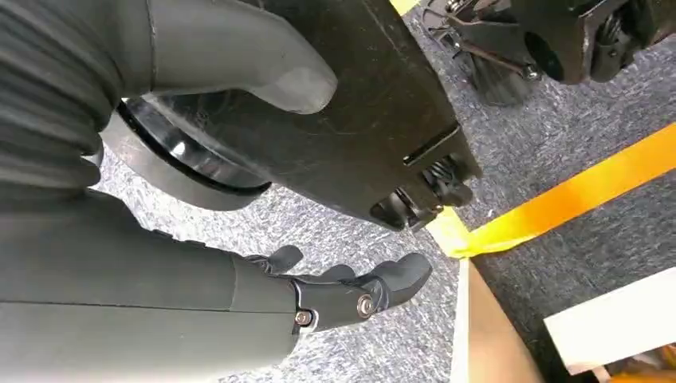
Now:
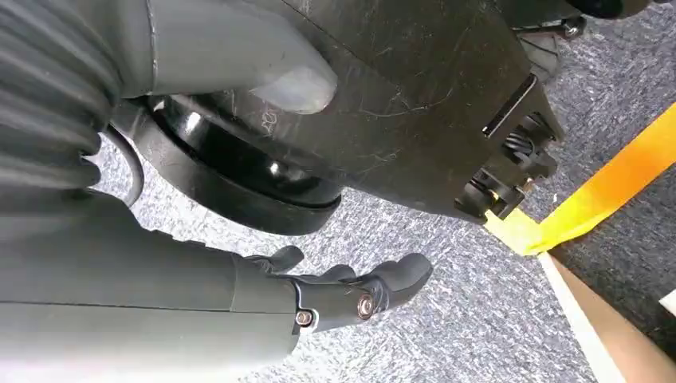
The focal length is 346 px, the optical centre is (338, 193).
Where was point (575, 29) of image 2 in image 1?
[535, 74]
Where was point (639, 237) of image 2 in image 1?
[546, 264]
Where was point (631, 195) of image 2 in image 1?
[551, 227]
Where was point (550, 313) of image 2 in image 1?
[454, 309]
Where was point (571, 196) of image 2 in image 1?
[503, 215]
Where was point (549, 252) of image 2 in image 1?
[471, 259]
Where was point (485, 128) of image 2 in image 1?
[406, 157]
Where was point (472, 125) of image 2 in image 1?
[393, 154]
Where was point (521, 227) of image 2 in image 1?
[454, 231]
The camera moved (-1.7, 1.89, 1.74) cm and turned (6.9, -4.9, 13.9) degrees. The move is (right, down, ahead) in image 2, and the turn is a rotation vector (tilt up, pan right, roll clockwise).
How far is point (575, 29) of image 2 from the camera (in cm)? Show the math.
In image 1: (535, 74)
Lens distortion: small
Corrected for the turn = (535, 74) rotated by (-6.9, 4.9, -13.9) degrees = (536, 67)
Disparity in x = 536 - 575 = -39 px
Pixels from centre = 536 - 338 = 198 px
Depth = (focal length * move right - pixels from centre * move ahead) / disparity = (346 * (-1.7) - 198 * 1.74) / (-39) = (-588.2 - 344.52) / (-39) = -932.72 / (-39) = 23.9 cm
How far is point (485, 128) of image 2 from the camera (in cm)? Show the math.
In image 1: (406, 157)
Lens distortion: small
Corrected for the turn = (406, 157) rotated by (-6.9, 4.9, -13.9) degrees = (431, 179)
Disparity in x = 431 - 485 = -54 px
Pixels from centre = 431 - 338 = 93 px
Depth = (focal length * move right - pixels from centre * move ahead) / disparity = (346 * (-1.7) - 93 * 1.74) / (-54) = (-588.2 - 161.82) / (-54) = -750.02 / (-54) = 13.9 cm
